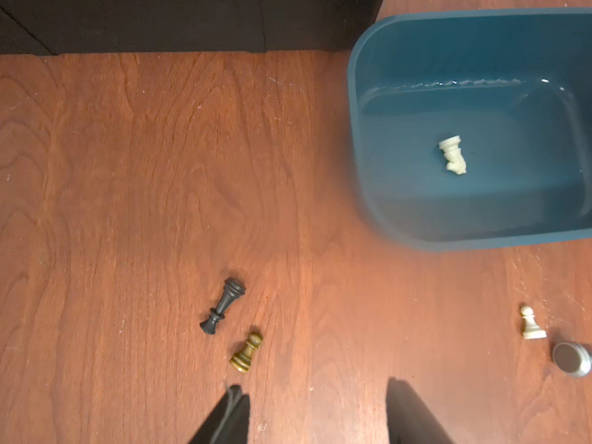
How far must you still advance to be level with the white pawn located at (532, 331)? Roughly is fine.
About 5 inches, forward only.

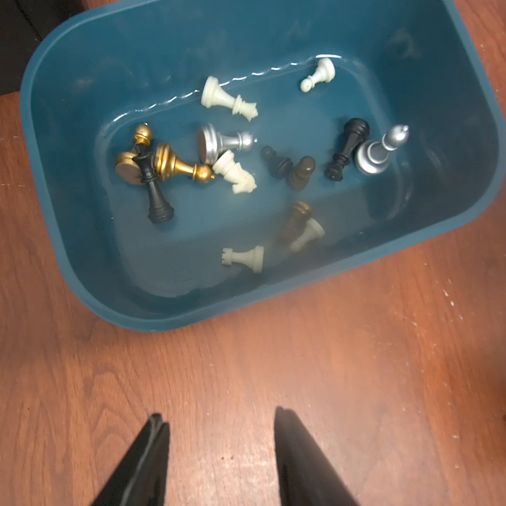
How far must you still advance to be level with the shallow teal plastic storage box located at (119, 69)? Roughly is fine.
About 6 inches, forward only.

